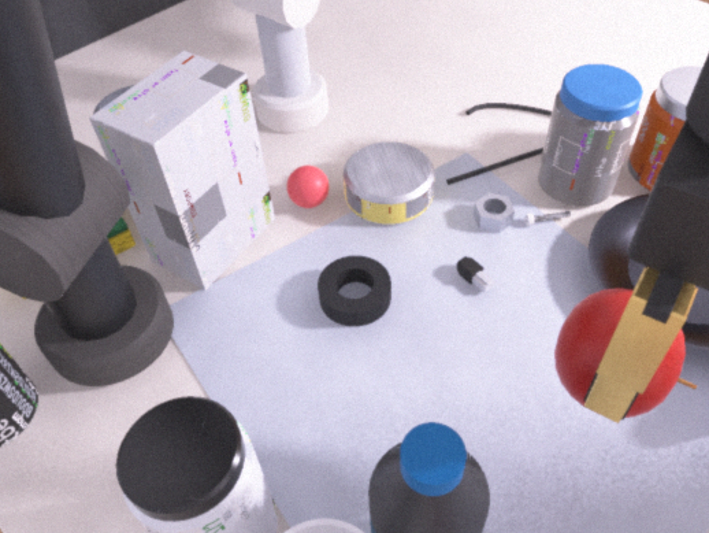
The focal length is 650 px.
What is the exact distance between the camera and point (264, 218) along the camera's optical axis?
0.598 m

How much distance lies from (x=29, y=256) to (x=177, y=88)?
0.166 m

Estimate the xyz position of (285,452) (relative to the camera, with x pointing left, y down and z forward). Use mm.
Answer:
(49, 132, 464)

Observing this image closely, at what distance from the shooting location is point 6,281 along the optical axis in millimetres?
428

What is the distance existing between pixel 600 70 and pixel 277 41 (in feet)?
0.985

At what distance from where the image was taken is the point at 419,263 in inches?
22.48

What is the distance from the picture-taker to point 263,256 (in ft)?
1.924

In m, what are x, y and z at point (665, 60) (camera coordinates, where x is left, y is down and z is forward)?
(-0.368, -0.243, 0.757)

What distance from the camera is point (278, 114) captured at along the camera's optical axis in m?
0.678

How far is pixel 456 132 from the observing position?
2.258 feet

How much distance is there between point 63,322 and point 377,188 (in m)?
0.276

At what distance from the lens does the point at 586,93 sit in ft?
1.752

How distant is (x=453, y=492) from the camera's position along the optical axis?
0.300 metres

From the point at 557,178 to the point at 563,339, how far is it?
0.273m

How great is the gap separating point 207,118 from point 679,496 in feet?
1.378

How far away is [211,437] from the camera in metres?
0.342

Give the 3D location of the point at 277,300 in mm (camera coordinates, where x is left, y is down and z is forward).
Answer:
(65, 29, 552)
